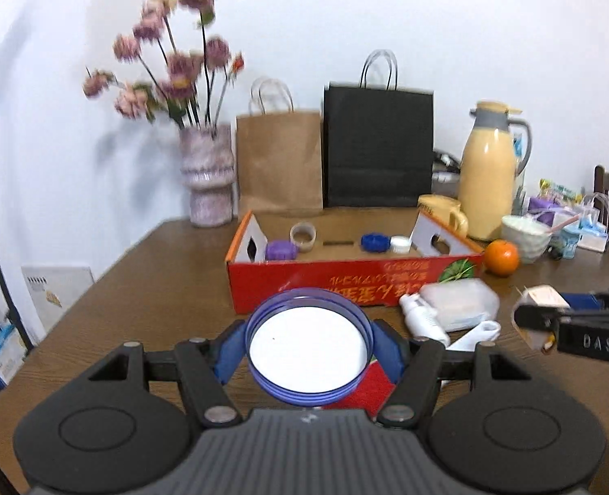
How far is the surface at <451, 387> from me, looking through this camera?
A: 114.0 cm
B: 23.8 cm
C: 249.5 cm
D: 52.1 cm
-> B: 23.8 cm
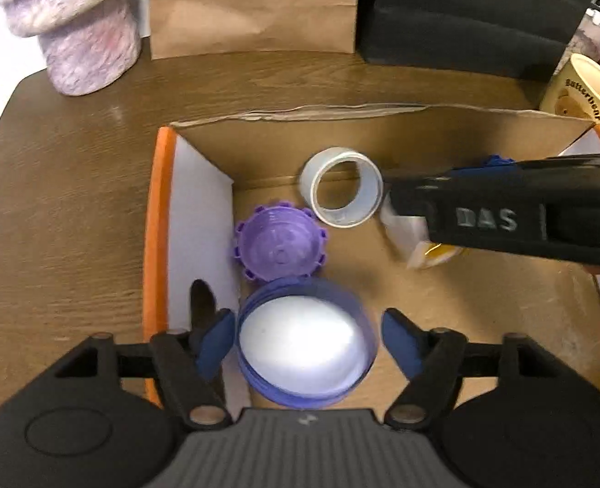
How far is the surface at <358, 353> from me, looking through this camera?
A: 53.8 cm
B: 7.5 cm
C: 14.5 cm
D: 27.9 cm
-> C: 14.5 cm
